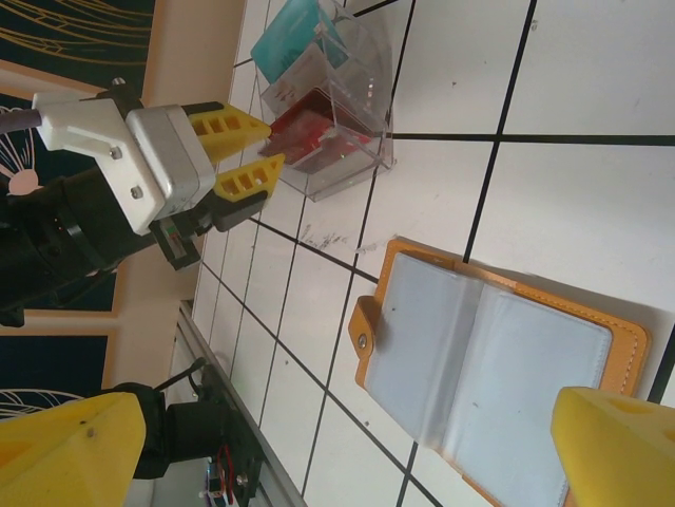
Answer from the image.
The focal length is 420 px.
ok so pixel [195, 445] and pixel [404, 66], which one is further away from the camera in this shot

Pixel [195, 445] is further.

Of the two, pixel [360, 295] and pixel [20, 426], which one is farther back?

Pixel [360, 295] lies farther out.

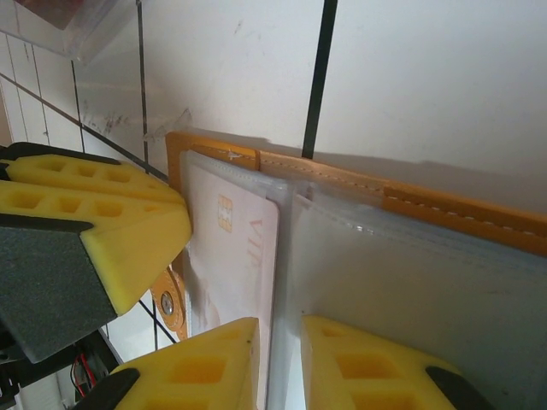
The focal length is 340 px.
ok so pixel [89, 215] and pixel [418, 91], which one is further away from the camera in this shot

Pixel [89, 215] is further.

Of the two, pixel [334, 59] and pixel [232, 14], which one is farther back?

Pixel [232, 14] lies farther out.

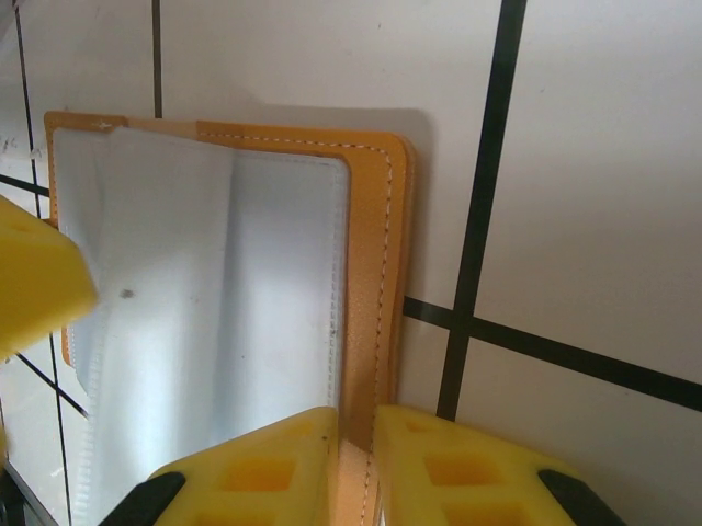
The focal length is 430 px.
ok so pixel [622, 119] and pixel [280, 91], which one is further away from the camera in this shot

Pixel [280, 91] is further.

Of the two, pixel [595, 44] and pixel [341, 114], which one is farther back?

Pixel [341, 114] lies farther out.

